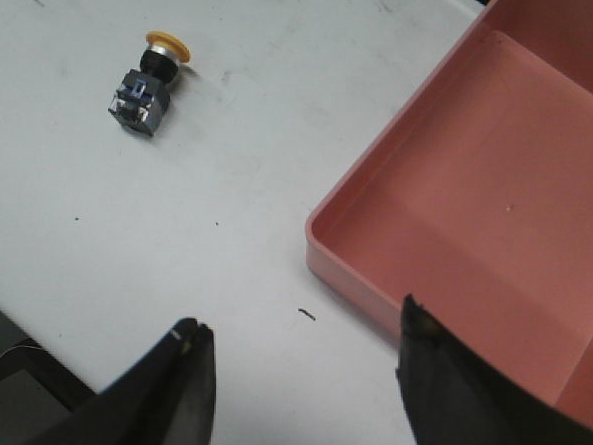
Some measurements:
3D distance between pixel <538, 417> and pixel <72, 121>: 41.2 centimetres.
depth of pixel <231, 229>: 39.3 centimetres.
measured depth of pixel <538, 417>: 7.1 centimetres.
